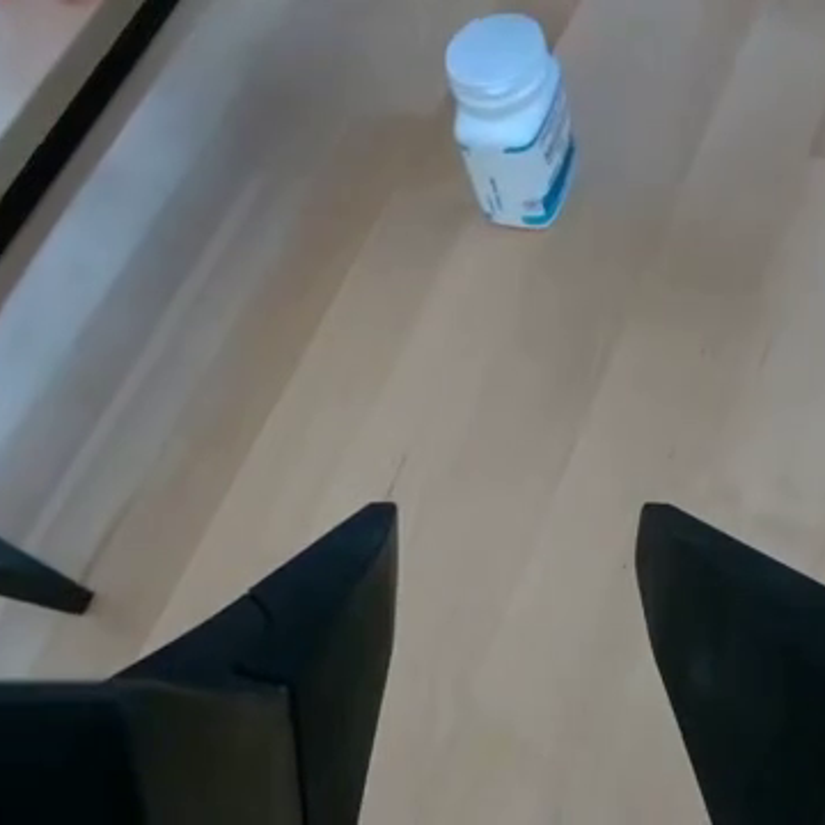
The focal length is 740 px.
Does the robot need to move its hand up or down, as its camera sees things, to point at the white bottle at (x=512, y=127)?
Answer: Should be up.
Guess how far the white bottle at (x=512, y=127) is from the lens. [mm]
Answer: It's 297 mm away.
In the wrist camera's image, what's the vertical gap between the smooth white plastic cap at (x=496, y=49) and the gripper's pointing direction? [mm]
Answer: Offset is 93 mm up.
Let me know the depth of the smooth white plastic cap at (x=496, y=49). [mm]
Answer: Depth: 287 mm.
